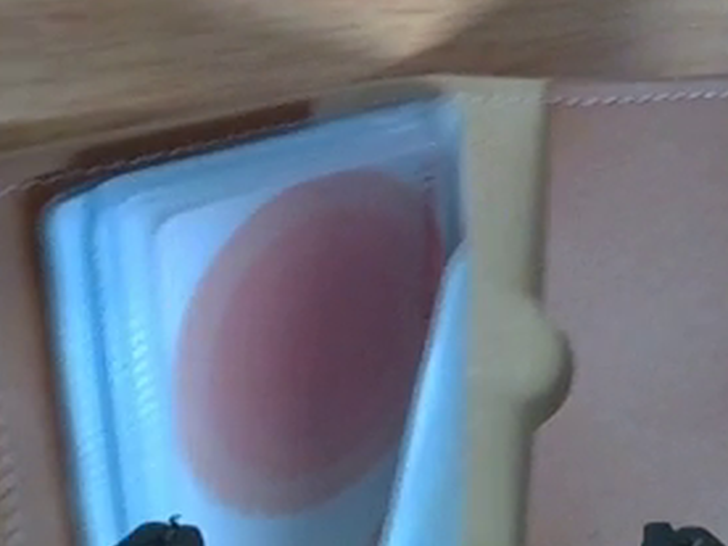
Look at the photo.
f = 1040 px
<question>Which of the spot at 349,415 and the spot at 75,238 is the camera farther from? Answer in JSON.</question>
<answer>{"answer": "spot at 349,415"}</answer>
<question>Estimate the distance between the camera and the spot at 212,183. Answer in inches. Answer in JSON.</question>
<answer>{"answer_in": 5.3}</answer>
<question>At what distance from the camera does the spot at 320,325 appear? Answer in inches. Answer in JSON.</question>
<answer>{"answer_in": 6.0}</answer>
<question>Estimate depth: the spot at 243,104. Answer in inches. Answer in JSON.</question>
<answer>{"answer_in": 5.9}</answer>
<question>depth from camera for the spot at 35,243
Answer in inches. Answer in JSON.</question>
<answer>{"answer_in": 5.3}</answer>
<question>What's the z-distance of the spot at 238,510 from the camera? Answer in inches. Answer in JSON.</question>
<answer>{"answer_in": 6.0}</answer>
